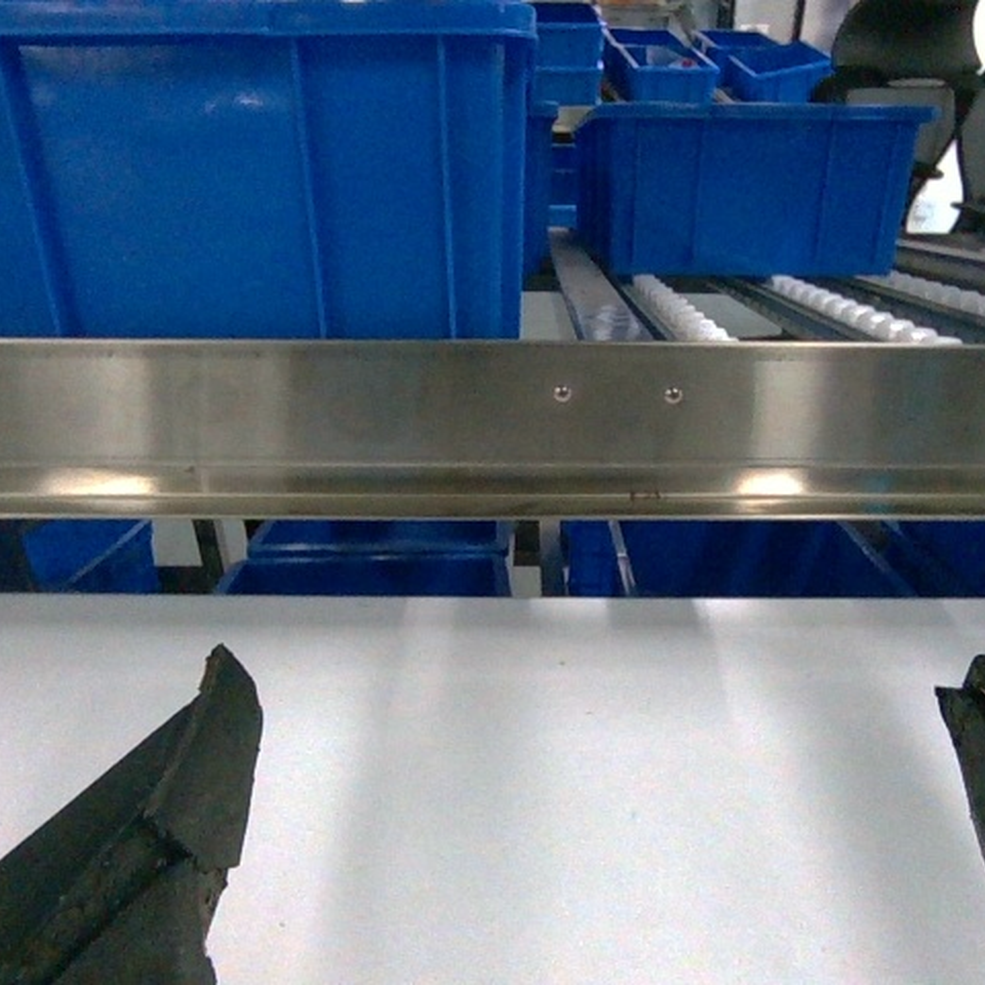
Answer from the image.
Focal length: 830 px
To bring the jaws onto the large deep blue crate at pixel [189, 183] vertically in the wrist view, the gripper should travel 4 mm up.
